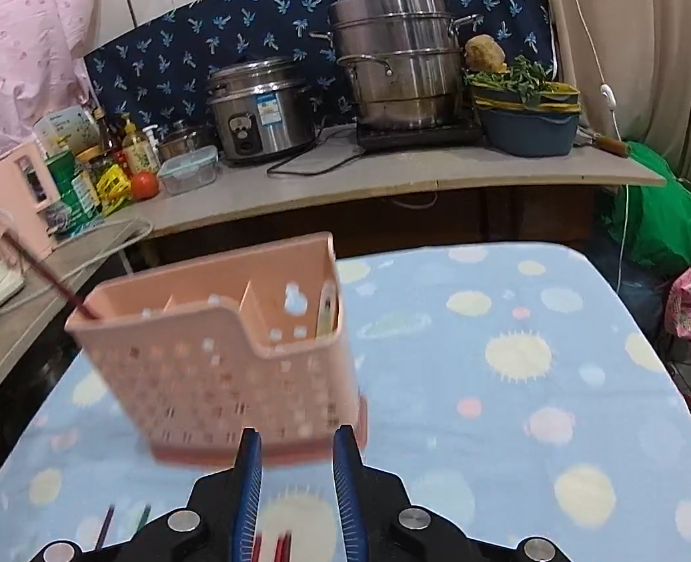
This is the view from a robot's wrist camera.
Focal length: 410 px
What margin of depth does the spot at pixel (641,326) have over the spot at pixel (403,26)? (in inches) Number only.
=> 8.5
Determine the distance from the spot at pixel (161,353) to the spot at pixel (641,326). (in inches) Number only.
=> 47.1
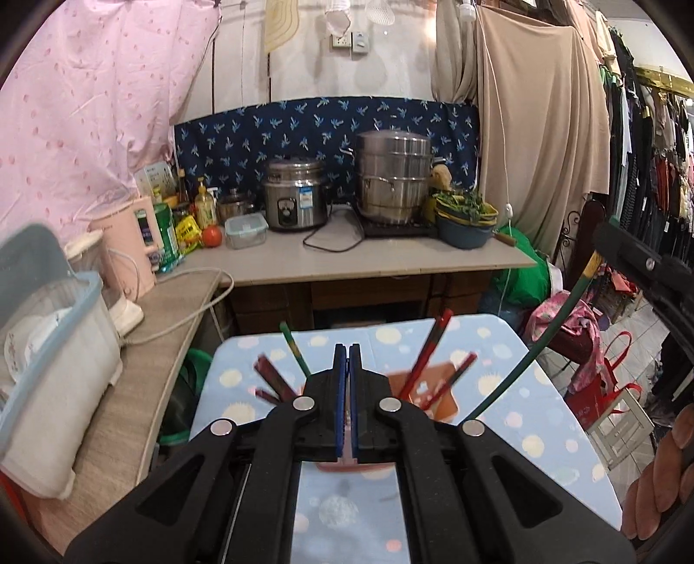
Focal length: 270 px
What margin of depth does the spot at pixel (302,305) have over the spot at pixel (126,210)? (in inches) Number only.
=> 17.2
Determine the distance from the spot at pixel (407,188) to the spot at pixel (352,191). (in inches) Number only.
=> 17.4
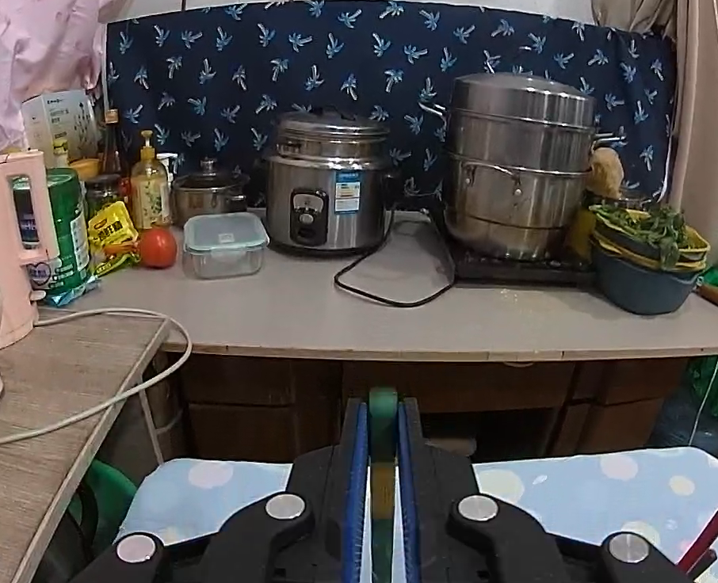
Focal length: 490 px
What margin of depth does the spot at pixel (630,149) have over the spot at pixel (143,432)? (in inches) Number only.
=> 13.2
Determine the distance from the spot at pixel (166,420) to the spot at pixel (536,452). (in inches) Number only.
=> 29.9
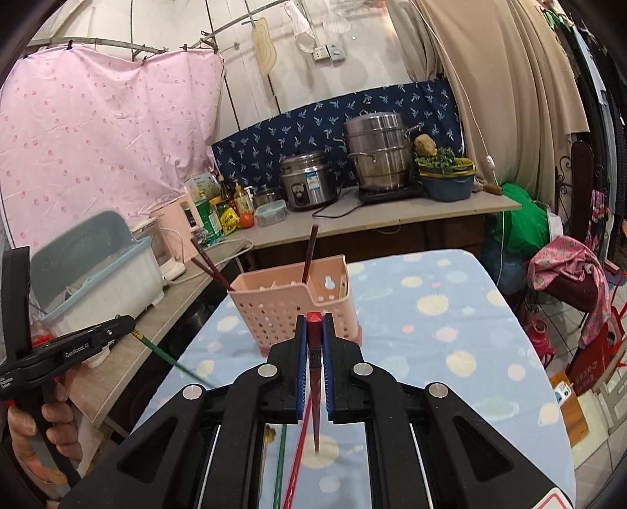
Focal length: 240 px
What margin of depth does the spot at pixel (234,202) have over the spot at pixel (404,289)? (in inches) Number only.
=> 31.2
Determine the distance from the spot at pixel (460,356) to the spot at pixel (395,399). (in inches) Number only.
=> 12.7
